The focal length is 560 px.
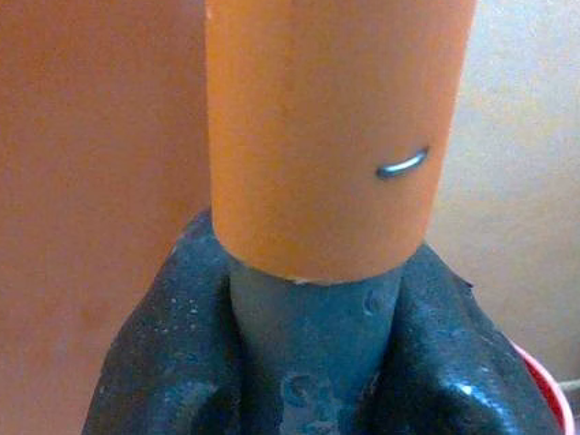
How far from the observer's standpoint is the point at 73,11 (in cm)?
45.3

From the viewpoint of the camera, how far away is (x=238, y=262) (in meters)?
0.06

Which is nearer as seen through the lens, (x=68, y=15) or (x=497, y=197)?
(x=68, y=15)

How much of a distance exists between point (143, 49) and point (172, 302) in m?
0.46

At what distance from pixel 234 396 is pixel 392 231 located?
0.03 meters

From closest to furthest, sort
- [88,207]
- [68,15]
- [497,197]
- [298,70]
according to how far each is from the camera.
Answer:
[298,70]
[68,15]
[88,207]
[497,197]

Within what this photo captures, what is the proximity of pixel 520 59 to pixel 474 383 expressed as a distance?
61.9cm

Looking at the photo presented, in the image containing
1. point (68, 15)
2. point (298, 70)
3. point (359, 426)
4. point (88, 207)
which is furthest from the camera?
point (88, 207)

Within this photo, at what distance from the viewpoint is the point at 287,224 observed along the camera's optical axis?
57mm

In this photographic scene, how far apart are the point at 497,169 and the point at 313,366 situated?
26.43 inches

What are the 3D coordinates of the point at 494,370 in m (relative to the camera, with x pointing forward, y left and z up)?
(0.065, -0.023, -0.017)

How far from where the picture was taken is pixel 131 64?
491 millimetres

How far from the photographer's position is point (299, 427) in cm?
7.4

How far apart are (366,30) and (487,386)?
4.0 cm

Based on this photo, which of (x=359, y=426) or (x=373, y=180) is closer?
(x=373, y=180)

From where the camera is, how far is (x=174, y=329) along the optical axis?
6.5 centimetres

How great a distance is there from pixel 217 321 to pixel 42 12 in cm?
46.6

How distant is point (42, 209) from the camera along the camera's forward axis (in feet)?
1.82

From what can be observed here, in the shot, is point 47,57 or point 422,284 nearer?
point 422,284

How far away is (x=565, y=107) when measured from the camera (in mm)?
658

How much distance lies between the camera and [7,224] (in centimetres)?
55.5

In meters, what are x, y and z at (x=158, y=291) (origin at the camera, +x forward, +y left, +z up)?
(0.071, 0.017, -0.010)

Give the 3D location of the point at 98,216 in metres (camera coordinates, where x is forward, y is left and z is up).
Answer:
(0.575, 0.201, 0.002)
